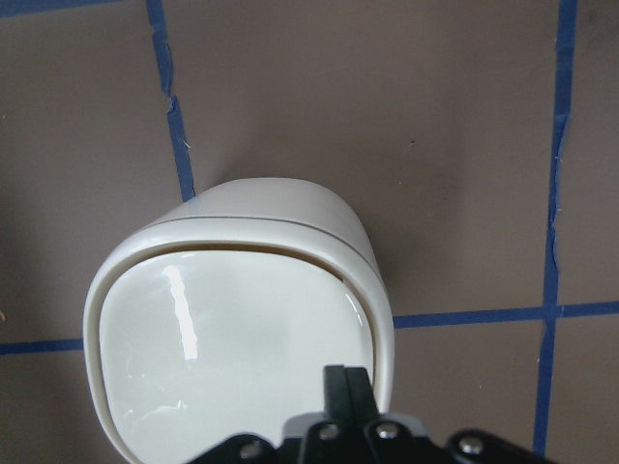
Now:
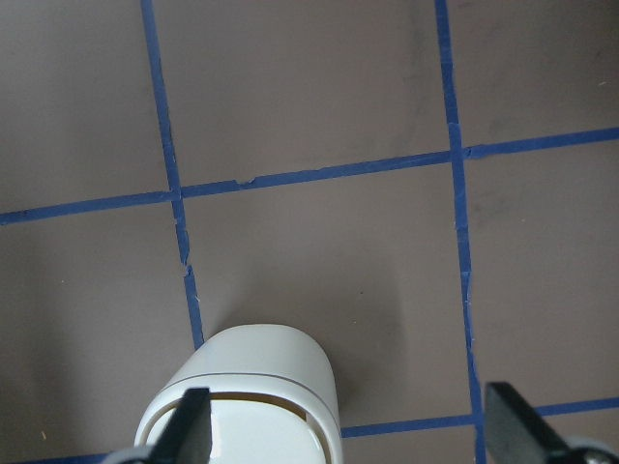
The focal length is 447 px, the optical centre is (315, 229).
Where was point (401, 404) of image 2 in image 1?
[452, 292]
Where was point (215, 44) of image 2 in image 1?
out of view
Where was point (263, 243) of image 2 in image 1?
[277, 64]
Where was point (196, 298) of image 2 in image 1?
[185, 143]
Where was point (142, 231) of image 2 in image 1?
[106, 43]
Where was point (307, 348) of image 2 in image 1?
[337, 206]
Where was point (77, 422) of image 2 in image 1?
[42, 302]
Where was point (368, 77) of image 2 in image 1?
out of view
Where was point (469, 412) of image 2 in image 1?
[540, 304]
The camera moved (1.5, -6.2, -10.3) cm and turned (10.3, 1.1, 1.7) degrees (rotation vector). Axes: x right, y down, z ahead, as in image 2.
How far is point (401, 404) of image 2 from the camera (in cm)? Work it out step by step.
In image 1: (452, 292)
Lens distortion: small
With the camera's turn undone = (452, 292) rotated by (-10.3, -1.1, -1.7) degrees = (451, 372)
Shift in x = 451 − 401 = 50 px
Pixels from centre = 451 − 315 = 136 px
Depth = (focal length × move right − pixels from centre × move ahead) ÷ shift = (447 × 1.5 − 136 × (-10.3)) ÷ 50 = (670.5 − (-1400.8)) ÷ 50 = 2071.3 ÷ 50 = 41.4 cm
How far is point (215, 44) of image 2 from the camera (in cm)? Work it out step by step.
In image 1: out of view, so can't triangulate
Depth ≈ 37.0 cm
